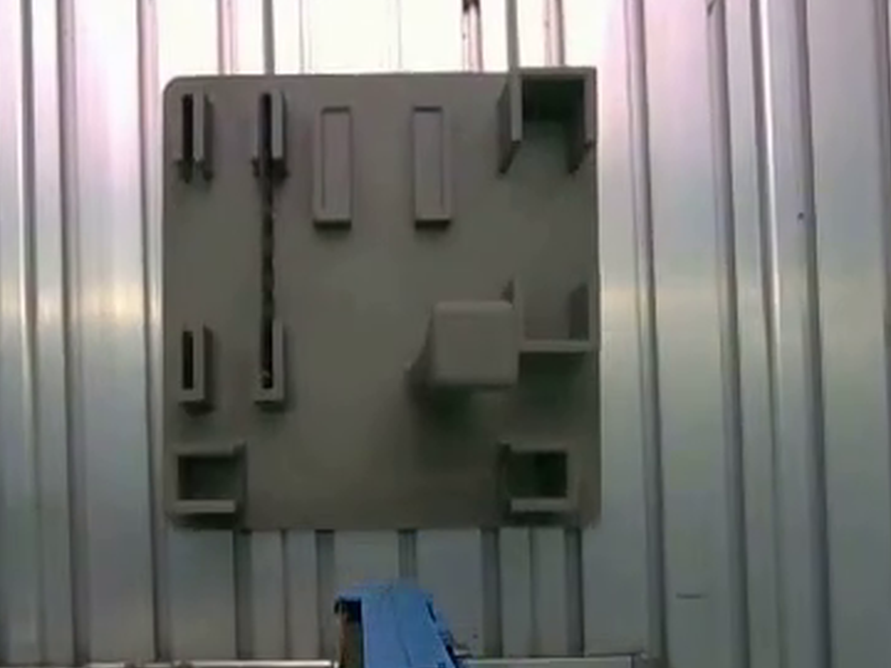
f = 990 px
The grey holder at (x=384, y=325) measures 0.201 m across.
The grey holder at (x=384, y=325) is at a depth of 0.468 m.
